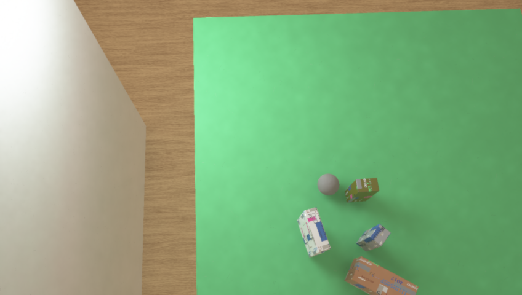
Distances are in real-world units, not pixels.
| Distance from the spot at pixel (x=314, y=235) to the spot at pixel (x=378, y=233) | 11.2 cm |
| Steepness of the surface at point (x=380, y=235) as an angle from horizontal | 0 degrees |
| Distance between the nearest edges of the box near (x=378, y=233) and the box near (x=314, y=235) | 7.2 cm |
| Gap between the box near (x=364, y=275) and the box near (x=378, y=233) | 2.3 cm |
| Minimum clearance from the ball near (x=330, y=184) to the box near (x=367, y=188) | 1.6 cm |
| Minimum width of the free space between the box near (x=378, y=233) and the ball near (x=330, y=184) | 9.2 cm |
